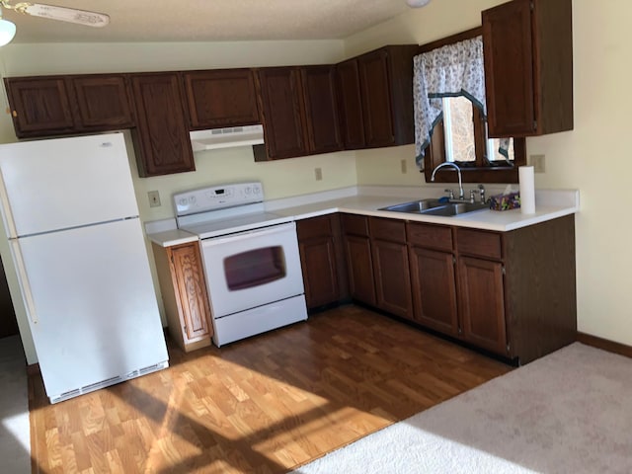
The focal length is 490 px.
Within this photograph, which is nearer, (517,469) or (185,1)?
(517,469)

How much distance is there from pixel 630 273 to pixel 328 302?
90.0 inches

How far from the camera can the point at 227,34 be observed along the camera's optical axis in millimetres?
3902

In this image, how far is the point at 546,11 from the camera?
8.75ft

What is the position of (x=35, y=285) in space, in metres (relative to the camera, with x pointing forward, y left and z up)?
(3.09, 1.78, -0.31)

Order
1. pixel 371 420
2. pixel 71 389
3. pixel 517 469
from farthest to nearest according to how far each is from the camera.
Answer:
pixel 71 389 > pixel 371 420 > pixel 517 469

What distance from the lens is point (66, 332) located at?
3.21m

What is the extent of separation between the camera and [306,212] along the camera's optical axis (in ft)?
13.4

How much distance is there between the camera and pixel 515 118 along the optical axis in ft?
9.41

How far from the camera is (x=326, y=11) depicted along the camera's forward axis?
3.53m

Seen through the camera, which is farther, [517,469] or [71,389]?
[71,389]

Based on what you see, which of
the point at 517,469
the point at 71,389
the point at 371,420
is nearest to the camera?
the point at 517,469

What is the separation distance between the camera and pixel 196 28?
359 centimetres

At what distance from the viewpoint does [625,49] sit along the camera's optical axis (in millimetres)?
2604

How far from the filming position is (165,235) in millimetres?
3820

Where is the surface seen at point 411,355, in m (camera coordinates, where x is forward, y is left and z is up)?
(3.29, -0.64, -0.80)

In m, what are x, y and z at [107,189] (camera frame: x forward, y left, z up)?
(3.20, 1.37, 0.31)

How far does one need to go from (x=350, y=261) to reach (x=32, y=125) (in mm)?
2614

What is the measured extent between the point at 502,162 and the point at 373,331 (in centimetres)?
155

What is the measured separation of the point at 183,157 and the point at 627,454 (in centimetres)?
333

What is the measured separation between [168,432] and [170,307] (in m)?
1.34

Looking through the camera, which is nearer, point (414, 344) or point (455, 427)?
point (455, 427)

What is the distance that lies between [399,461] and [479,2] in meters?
2.86
